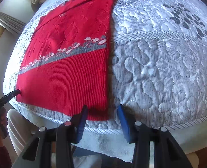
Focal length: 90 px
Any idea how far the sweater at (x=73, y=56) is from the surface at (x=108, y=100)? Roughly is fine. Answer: 4 inches
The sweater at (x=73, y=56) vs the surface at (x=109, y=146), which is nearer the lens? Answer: The surface at (x=109, y=146)
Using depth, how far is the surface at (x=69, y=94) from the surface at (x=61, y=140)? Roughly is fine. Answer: 4 inches
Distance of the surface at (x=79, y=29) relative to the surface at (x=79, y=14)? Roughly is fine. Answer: 4 inches
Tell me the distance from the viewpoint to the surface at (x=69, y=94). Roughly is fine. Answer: 6 inches
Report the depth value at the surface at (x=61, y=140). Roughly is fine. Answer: 2 inches
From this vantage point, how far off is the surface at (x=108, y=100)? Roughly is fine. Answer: 5 inches
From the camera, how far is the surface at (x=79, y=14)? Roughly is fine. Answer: 8 inches
